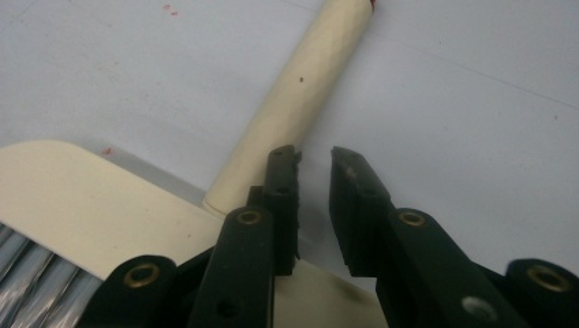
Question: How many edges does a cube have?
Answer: Twelve edges

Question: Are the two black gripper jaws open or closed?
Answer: Open

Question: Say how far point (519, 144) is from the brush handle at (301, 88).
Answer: Around 104 millimeters.

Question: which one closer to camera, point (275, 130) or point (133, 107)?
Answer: Point (275, 130).

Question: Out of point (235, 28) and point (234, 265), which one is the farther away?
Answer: Point (235, 28).

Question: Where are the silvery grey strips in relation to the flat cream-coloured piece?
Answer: The silvery grey strips are next to the edge of the flat cream-coloured piece, at the lower left.

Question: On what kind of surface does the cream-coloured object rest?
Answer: A pale, whitish flat surface

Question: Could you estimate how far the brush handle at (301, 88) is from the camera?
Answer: Around 118 millimeters.

